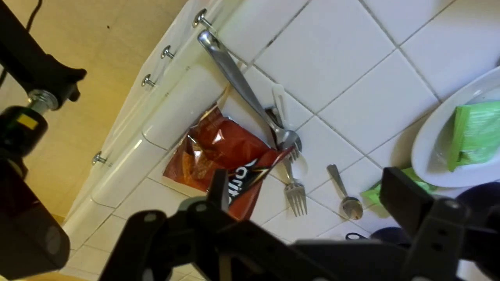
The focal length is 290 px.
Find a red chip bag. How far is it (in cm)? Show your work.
Position in the image: (219, 146)
Edges: (184, 137), (261, 183)
Size in the image = sqrt((261 - 184)^2 + (183 - 137)^2) = 90 px
Actual size: about 10.3 cm
Distance = focal length * actual size / size in the image = 290 * 10.3 / 90 = 33.2 cm
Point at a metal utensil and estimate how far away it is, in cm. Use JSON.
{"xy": [351, 205], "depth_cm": 46.0}
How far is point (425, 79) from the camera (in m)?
0.323
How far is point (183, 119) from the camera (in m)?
0.334
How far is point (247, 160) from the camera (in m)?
0.329
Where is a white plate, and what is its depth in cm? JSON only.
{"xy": [481, 91], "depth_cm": 31.6}
